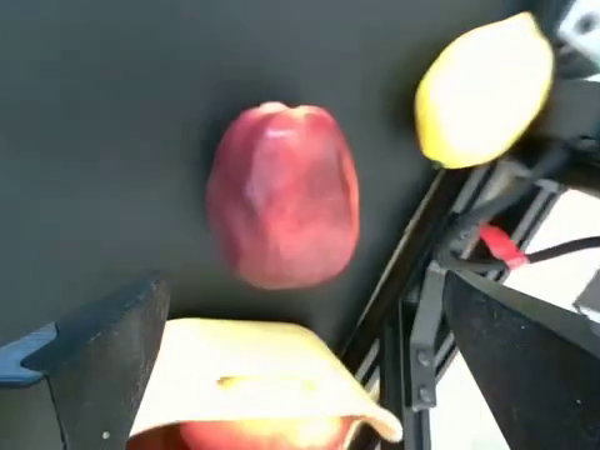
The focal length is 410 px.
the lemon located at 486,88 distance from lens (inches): 7.1
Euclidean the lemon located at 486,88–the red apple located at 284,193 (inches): 4.1
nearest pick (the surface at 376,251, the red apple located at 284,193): red apple located at 284,193
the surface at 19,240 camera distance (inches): 7.1
